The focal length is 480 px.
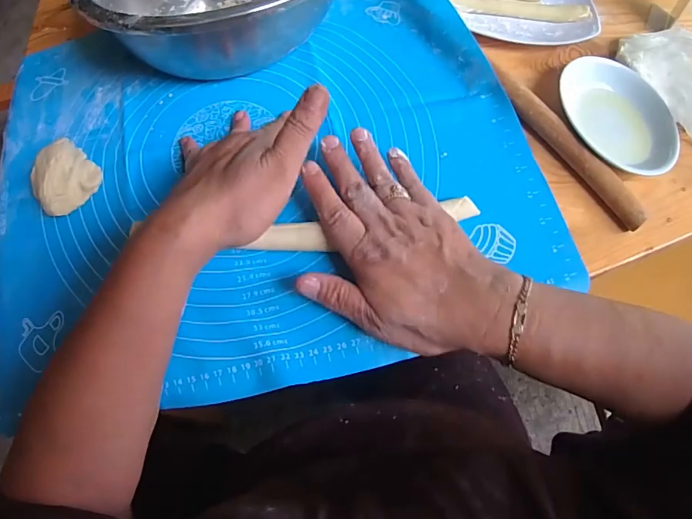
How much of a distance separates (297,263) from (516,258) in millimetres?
167

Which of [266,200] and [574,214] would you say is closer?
[266,200]

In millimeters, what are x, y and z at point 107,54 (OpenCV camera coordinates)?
(-244, -204, 407)

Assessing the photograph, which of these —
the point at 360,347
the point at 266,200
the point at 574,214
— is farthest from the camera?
the point at 574,214

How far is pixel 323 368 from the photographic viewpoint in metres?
0.319

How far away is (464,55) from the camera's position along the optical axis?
402 mm

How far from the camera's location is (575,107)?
372 mm

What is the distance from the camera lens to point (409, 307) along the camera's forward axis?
29.1 cm

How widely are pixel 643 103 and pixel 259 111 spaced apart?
14.41 inches

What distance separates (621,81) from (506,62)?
0.120 metres

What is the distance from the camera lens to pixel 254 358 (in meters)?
0.316

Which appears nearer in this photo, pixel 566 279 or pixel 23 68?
pixel 566 279

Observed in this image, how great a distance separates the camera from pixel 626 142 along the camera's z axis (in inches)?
14.35

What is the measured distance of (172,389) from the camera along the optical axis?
1.006ft

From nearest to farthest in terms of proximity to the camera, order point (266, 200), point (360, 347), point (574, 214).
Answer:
point (266, 200)
point (360, 347)
point (574, 214)

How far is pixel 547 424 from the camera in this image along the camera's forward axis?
0.974 meters

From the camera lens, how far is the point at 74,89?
38.9cm

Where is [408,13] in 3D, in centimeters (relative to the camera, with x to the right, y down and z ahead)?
(6.4, -24.4, 42.7)

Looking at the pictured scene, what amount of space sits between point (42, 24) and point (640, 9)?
0.762 metres

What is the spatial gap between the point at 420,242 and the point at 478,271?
43 millimetres

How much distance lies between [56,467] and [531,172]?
0.408 metres

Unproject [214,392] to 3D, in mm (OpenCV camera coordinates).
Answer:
(-90, 92, 310)
